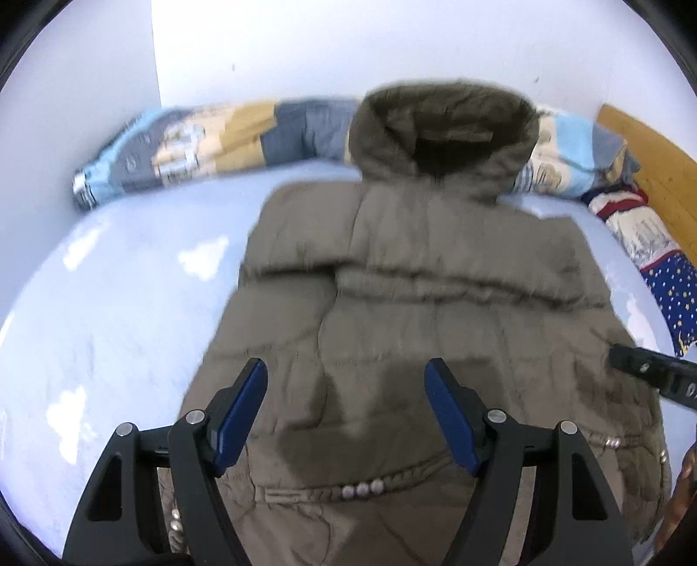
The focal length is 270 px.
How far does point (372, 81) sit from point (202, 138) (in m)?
0.634

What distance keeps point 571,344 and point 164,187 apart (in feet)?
2.645

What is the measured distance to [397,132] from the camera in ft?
1.113

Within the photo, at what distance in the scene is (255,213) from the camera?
40.3 centimetres

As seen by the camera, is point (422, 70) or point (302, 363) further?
point (422, 70)

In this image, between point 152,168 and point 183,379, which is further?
point 152,168

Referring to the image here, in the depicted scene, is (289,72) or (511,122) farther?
(289,72)

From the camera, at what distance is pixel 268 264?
0.242m

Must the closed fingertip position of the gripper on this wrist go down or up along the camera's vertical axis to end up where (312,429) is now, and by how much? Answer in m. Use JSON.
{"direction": "down", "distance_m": 0.060}

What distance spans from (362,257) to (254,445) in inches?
6.95

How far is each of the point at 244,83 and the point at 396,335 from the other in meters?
1.054

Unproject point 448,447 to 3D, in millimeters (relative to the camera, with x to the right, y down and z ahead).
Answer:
(69, 106, 150)

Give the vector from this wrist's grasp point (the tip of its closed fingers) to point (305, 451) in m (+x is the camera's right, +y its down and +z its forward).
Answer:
(-0.027, 0.071, 0.022)

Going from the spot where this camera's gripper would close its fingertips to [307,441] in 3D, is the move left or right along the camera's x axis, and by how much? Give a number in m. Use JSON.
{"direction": "left", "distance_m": 0.026}

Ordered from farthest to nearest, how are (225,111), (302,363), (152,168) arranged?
(225,111) → (152,168) → (302,363)

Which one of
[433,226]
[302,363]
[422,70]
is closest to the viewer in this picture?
[302,363]

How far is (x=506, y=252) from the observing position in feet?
0.816

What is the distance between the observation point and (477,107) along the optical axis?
270 millimetres

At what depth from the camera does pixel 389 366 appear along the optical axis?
0.640 feet

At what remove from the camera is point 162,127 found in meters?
0.505

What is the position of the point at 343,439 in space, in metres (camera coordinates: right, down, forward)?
(-0.002, 0.099, 0.159)

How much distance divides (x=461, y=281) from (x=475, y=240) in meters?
0.053

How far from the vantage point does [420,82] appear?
0.874 feet

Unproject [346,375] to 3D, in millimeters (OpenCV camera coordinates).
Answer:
(0, 62, 191)

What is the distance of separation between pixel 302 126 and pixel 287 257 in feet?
1.298

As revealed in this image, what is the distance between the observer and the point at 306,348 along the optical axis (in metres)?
0.206

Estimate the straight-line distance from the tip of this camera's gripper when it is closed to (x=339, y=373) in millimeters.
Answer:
68
